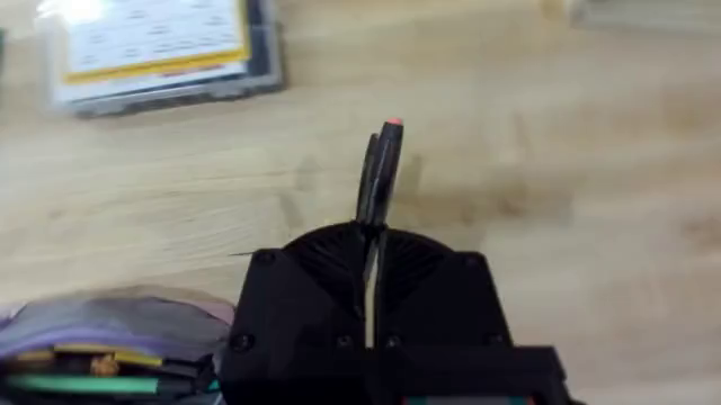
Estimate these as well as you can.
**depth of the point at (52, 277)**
13.9 inches, roughly.

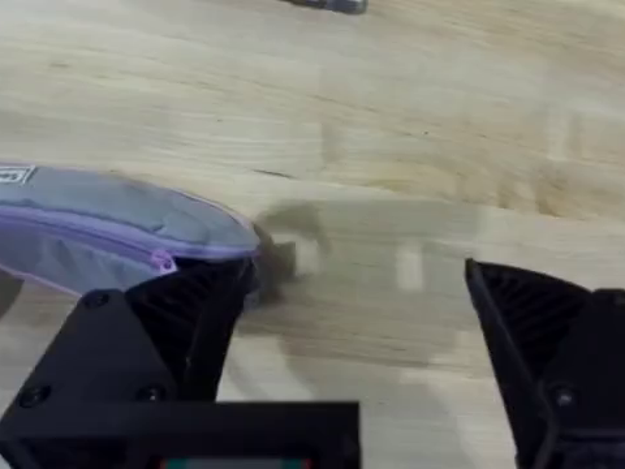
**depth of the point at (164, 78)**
14.6 inches, roughly.

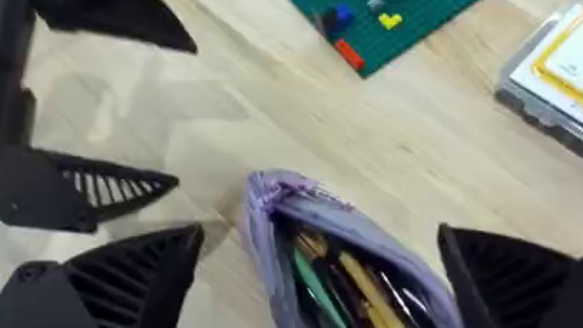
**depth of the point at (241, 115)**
19.0 inches, roughly.

